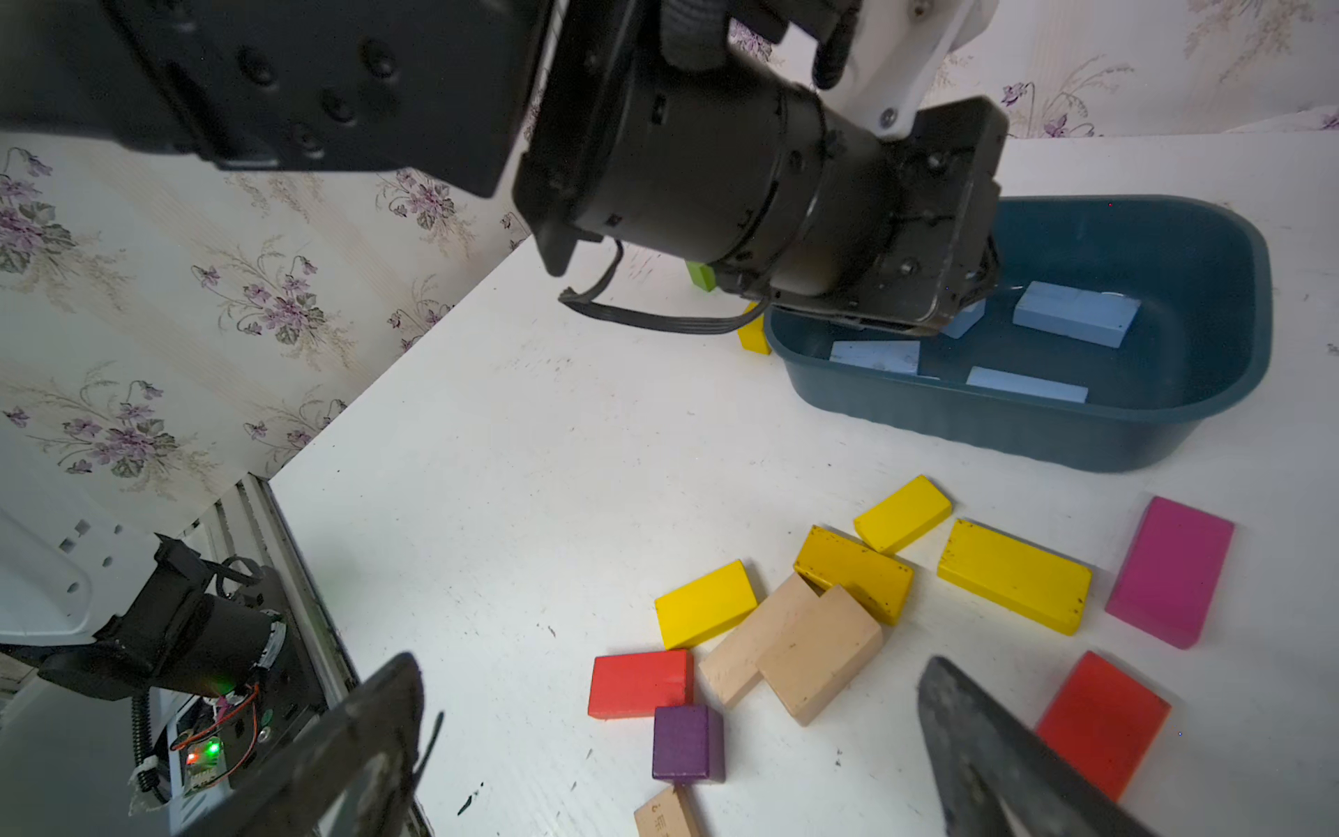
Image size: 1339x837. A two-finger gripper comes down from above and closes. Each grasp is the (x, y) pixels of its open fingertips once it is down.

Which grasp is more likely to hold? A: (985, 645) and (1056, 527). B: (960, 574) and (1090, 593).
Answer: A

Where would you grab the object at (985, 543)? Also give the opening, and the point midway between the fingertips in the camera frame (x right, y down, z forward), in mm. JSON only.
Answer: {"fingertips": [[992, 626], [1022, 534]], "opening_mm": 52, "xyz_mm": [176, 80, 248]}

